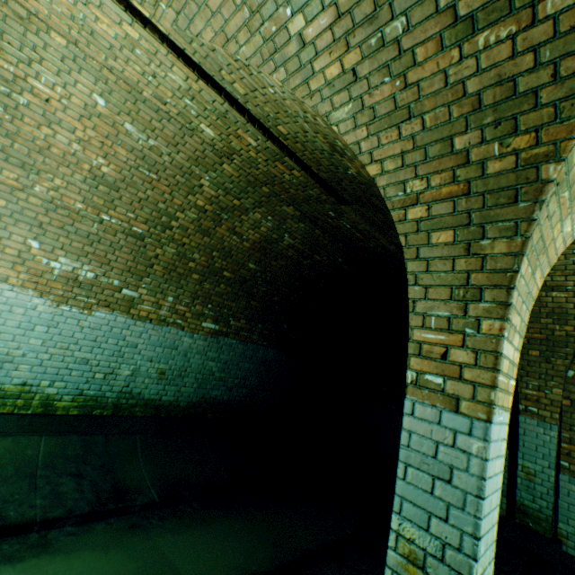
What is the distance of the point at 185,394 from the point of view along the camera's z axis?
219 inches

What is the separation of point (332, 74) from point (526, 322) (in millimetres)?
2202

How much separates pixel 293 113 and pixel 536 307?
486cm

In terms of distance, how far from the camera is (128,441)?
4598 mm

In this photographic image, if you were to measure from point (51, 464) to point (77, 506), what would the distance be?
804mm

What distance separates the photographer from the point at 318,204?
4613 mm

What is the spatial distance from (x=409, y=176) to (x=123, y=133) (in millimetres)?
3687

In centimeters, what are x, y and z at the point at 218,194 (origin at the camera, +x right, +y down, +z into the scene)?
(-113, -153, 474)

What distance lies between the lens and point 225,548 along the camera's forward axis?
340 cm

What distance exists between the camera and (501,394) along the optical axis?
163 cm

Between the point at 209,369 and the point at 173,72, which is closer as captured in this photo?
the point at 173,72

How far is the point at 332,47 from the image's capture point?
200cm

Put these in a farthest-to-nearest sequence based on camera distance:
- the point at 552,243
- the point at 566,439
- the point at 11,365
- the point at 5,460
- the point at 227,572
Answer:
the point at 566,439 → the point at 11,365 → the point at 5,460 → the point at 227,572 → the point at 552,243

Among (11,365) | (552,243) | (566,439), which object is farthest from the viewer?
(566,439)

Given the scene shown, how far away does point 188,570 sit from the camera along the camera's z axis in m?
2.97

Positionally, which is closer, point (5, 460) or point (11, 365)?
point (5, 460)

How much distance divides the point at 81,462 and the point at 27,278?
8.67 ft

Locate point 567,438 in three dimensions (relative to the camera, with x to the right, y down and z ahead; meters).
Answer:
(4.37, 2.37, 4.49)

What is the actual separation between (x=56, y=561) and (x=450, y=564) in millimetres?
3458

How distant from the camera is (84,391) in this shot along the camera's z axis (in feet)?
14.6

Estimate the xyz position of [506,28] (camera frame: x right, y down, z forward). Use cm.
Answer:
(111, -131, 146)

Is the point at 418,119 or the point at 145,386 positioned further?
the point at 145,386

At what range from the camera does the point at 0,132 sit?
11.2 ft
